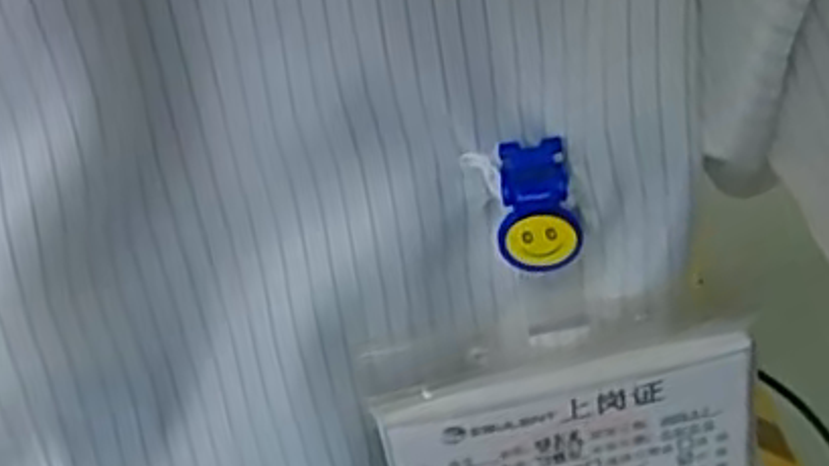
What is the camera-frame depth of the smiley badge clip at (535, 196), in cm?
24.7
